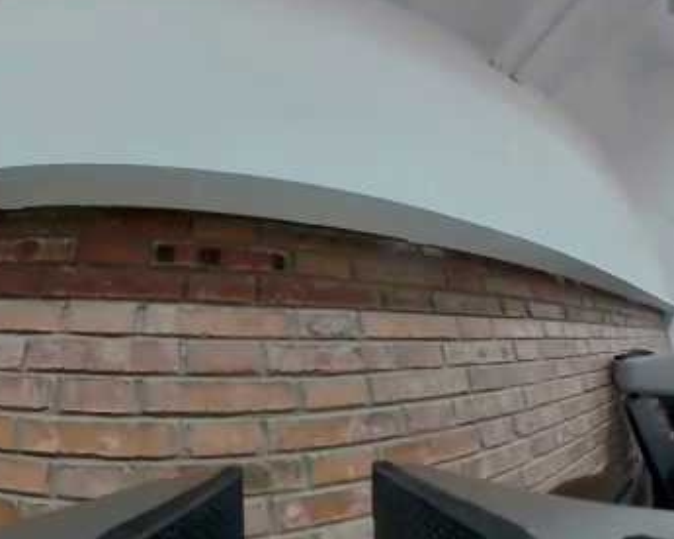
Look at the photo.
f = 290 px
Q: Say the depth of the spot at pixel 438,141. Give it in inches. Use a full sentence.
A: The camera sees the spot at pixel 438,141 at a depth of 26.4 inches.
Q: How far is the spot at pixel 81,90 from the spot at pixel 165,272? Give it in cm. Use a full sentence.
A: A string stretched from the spot at pixel 81,90 to the spot at pixel 165,272 would measure 35.7 centimetres.
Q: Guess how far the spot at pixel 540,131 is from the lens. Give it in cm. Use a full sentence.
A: The depth of the spot at pixel 540,131 is 122.6 centimetres.
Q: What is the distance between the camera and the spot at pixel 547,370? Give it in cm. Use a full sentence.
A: The distance between the lens and the spot at pixel 547,370 is 68.1 centimetres.
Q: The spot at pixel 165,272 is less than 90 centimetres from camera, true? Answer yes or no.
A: Yes
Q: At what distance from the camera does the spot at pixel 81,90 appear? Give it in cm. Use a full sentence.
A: The z-distance from the camera to the spot at pixel 81,90 is 36.7 centimetres.
